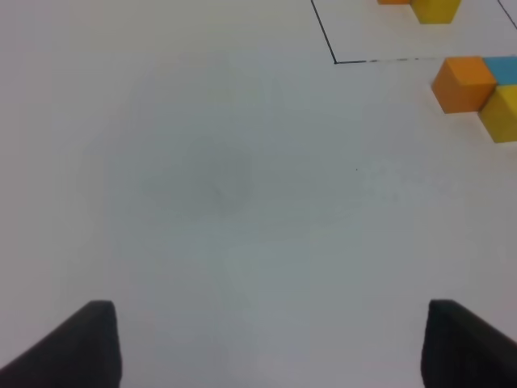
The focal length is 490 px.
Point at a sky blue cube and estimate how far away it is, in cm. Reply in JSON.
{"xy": [503, 66], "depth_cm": 48.3}
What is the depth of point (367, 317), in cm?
35.6
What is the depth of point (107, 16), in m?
0.55
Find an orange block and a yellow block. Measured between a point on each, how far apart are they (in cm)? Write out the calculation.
Orange block: pixel (464, 85), depth ≈ 46.5 cm
Yellow block: pixel (498, 115), depth ≈ 47.0 cm
Difference in the image plane ≈ 4.4 cm
Depth difference = 47.0 − 46.5 = 0.5 cm
Straight-line distance = √(difference in the image plane² + depth difference²) = √(4.4² + 0.5²) = 4.4 cm
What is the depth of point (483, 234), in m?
0.41
